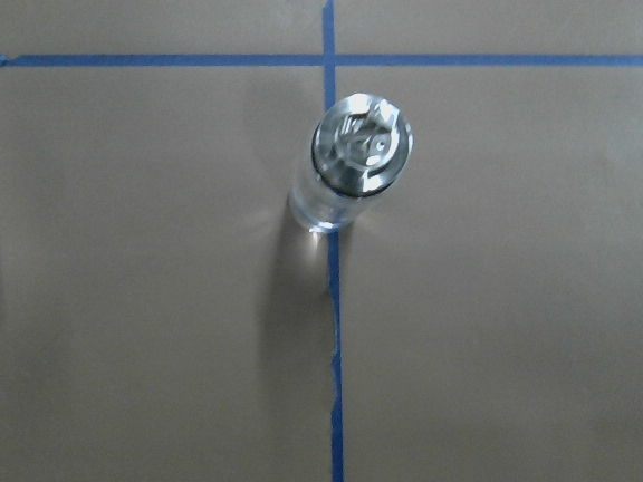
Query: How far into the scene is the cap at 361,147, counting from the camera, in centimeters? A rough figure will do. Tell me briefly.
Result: Looking through the camera, the cap at 361,147 is about 28 cm away.
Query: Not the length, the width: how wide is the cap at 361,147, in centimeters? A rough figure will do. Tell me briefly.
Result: The estimated width of the cap at 361,147 is 5 cm.
